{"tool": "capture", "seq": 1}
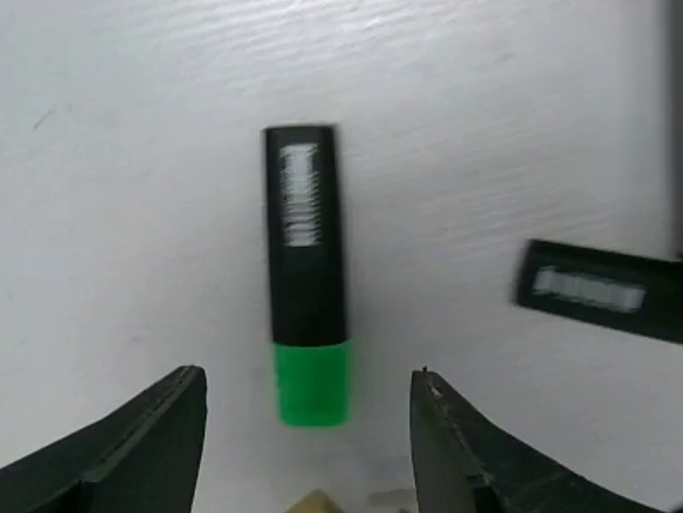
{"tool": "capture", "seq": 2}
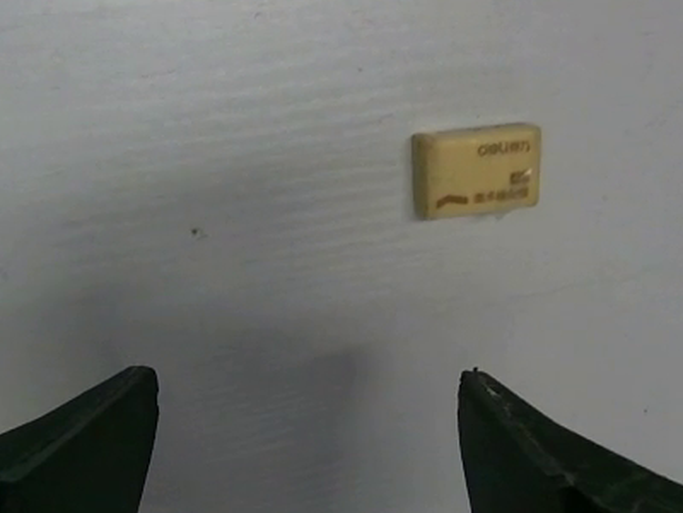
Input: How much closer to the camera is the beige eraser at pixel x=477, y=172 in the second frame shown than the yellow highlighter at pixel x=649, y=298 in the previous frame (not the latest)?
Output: 0.040 m.
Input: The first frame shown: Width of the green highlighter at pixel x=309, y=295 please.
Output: 0.025 m.
